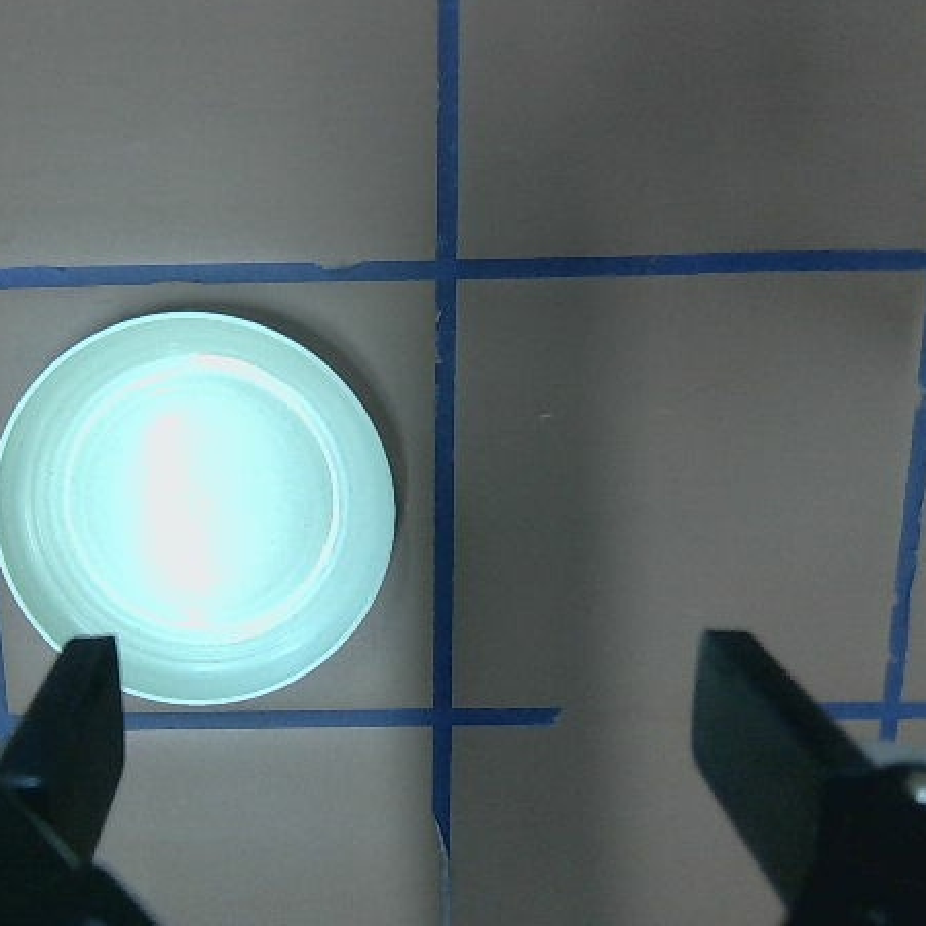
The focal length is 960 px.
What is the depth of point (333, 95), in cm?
45.0
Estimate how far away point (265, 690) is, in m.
0.488
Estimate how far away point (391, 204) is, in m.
0.460
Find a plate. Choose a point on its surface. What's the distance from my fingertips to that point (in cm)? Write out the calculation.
Where the fingertips would meet: pixel (406, 662), depth: about 15.9 cm
Plate: pixel (194, 483), depth: about 48.2 cm
Ahead = object depth - fingertip depth = 48.2 - 15.9 = 32.3 cm
Right of the fingertips: about -8.3 cm
Down from the fingertips: about -1.1 cm
Distance = sqrt(ahead^2 + right^2 + down^2) = sqrt(32.3^2 + (-8.3)^2 + (-1.1)^2) = 33.4 cm
